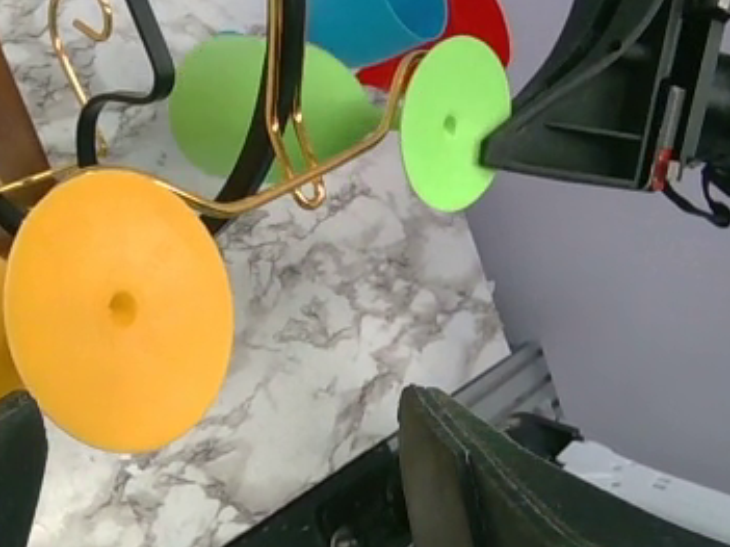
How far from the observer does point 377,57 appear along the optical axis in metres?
0.576

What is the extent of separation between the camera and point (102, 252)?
210 millimetres

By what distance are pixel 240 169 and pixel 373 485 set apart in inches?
16.30

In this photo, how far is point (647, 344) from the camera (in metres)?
0.849

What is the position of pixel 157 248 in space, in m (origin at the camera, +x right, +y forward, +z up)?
(-0.058, 0.222, 0.007)

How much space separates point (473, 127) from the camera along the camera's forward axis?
37.4 cm

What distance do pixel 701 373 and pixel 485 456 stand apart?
2.571ft

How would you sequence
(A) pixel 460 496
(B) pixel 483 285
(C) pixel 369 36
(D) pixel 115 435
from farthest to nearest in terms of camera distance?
(B) pixel 483 285 > (C) pixel 369 36 > (D) pixel 115 435 > (A) pixel 460 496

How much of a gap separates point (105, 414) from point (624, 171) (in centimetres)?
29.4

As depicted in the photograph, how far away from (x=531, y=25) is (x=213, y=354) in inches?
27.36

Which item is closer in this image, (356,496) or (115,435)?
(115,435)

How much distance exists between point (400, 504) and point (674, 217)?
0.378m

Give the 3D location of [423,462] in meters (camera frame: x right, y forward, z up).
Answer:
(0.009, 0.131, -0.030)

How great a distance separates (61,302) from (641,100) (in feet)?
0.994

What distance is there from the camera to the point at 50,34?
1.680 feet

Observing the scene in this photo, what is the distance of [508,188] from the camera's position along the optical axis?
88.9 centimetres

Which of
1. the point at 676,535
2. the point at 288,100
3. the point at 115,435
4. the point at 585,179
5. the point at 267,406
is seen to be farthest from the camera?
the point at 267,406

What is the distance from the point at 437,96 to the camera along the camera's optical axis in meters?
0.352

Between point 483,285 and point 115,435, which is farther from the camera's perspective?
point 483,285

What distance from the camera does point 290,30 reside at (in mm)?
271

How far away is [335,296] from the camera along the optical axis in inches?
26.81

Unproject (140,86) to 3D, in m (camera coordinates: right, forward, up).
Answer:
(-0.159, 0.565, 0.132)

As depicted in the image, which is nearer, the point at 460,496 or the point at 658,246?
the point at 460,496
